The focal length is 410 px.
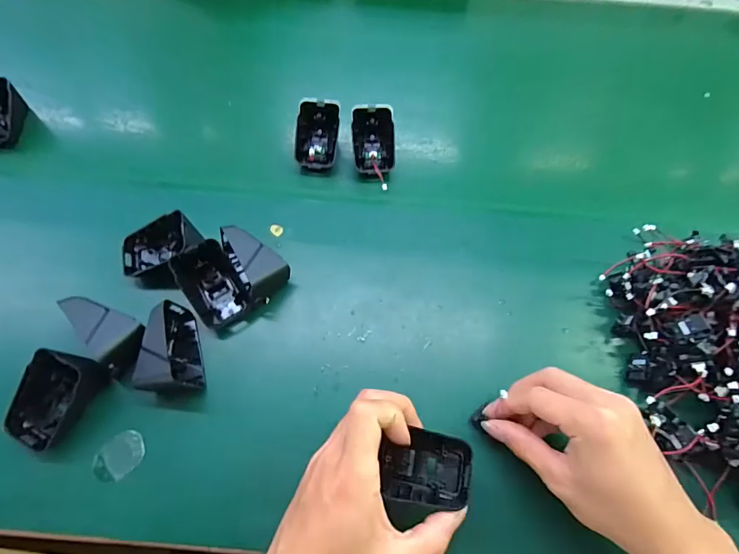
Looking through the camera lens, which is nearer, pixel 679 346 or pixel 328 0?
pixel 679 346

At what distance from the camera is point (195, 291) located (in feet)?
1.139

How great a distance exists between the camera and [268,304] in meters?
0.366

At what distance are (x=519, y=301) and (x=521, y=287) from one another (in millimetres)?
14

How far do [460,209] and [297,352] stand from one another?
21.9 centimetres

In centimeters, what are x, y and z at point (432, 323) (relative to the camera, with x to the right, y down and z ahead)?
(5.6, 4.1, 35.9)

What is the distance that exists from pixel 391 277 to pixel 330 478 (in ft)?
0.603

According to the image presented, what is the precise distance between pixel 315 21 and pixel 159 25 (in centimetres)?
30.2

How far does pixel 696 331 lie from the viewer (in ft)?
1.007

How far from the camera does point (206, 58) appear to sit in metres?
0.755

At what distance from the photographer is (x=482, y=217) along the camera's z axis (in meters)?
0.417

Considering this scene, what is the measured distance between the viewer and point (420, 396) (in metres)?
0.334

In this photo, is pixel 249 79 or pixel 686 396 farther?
pixel 249 79

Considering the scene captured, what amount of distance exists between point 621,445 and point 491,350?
0.122 m

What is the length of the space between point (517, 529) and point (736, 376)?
19.9 centimetres

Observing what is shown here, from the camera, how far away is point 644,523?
235mm

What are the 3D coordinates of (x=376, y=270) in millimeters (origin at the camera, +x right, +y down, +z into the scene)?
(6, -6, 375)

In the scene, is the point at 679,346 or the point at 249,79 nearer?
the point at 679,346

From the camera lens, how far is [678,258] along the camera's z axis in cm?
33.7

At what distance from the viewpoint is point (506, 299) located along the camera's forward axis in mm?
368

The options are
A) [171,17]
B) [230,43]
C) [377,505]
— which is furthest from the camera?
[230,43]

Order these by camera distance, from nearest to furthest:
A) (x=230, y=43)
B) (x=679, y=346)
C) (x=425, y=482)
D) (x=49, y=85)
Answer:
(x=425, y=482) → (x=679, y=346) → (x=49, y=85) → (x=230, y=43)

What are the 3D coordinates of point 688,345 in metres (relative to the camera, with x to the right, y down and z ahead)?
(0.245, 0.053, 0.312)
